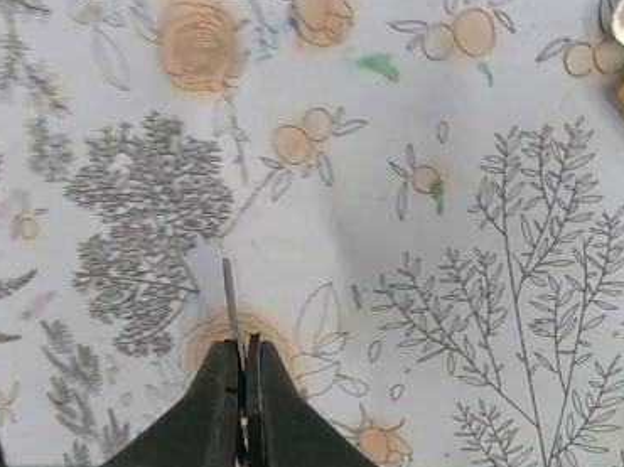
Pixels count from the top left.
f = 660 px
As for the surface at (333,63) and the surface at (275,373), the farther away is the surface at (333,63).
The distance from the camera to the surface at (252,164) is 0.212 m.
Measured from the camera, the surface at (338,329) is 0.216 m away.
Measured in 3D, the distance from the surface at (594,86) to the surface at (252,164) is 0.100 m.
